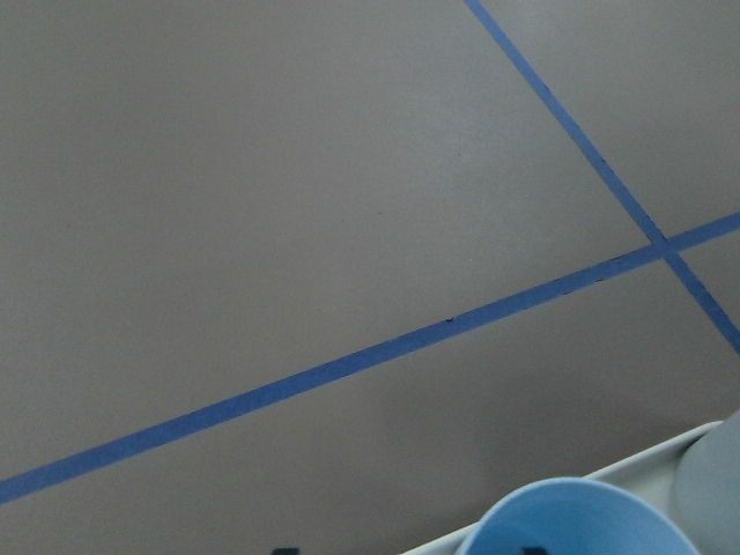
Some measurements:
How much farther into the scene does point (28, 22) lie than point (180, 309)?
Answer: 10.6 centimeters
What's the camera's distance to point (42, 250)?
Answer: 29.1 centimeters
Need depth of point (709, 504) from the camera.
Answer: 21.5 centimeters
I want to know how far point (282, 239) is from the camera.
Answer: 30.0 centimeters
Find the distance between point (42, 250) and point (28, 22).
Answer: 20.4 centimeters
